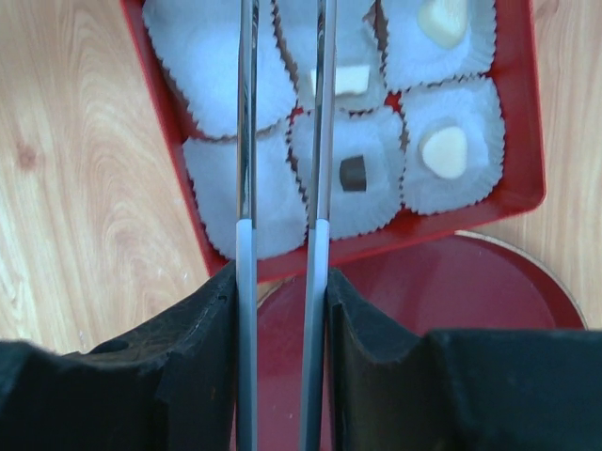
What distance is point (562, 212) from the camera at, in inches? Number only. 11.9
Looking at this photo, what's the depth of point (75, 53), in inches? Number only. 9.5
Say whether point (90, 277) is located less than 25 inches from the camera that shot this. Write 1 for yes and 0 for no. 1
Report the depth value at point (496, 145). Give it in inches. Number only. 10.3
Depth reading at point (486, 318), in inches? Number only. 12.4
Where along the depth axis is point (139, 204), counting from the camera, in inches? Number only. 10.6
